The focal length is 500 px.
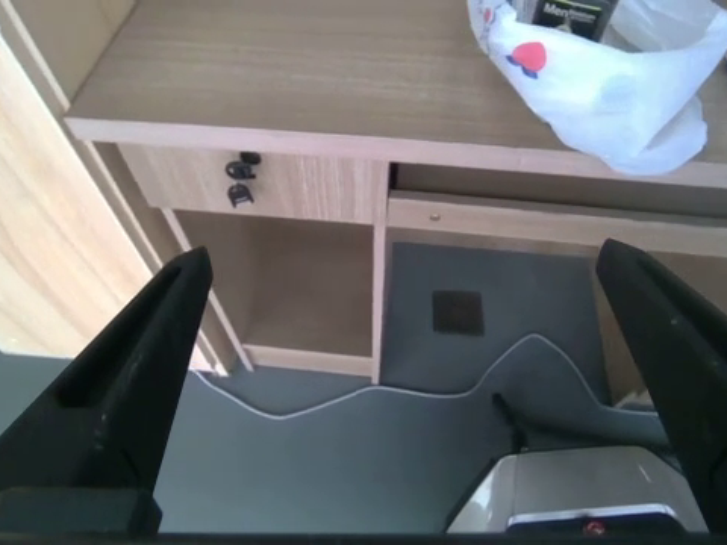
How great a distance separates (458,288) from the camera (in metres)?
1.231

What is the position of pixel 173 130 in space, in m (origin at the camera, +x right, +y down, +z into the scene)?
(-0.185, -0.138, 0.494)

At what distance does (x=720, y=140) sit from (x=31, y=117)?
0.666 meters

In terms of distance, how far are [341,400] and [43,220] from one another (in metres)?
0.657

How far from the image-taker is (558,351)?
1134 mm

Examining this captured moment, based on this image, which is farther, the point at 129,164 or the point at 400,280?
the point at 400,280

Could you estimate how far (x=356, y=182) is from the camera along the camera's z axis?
1.801 ft

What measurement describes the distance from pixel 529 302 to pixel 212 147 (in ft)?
2.987

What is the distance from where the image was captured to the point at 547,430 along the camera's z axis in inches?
40.70

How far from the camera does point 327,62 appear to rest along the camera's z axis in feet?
1.781

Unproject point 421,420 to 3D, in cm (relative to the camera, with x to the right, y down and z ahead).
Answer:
(12.2, 30.7, 104.7)

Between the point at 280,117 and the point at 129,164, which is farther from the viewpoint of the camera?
the point at 129,164

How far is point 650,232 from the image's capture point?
568 mm

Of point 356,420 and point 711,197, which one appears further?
point 356,420

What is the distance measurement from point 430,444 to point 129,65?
83.8cm

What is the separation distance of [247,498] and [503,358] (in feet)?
1.996

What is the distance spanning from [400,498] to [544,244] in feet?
2.278

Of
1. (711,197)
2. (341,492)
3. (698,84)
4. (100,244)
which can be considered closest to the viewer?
(698,84)

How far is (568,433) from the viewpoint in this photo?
3.397 feet

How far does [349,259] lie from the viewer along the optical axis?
111.8 centimetres

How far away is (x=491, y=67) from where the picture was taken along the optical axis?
540mm

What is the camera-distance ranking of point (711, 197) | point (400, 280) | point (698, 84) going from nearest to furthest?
point (698, 84) < point (711, 197) < point (400, 280)

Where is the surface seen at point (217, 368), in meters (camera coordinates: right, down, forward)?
(-0.302, 0.201, 1.047)
